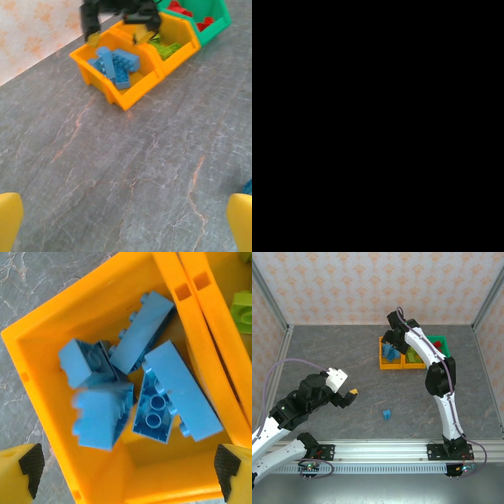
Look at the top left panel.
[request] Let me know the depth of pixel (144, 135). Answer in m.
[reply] 0.407 metres
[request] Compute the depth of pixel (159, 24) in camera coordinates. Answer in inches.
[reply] 13.8 inches
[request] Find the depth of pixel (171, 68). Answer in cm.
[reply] 44.9 centimetres
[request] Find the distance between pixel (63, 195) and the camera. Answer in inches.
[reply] 14.3 inches
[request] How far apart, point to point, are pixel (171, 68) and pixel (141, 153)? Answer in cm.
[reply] 19.9 centimetres
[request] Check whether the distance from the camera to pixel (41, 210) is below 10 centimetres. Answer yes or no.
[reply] no
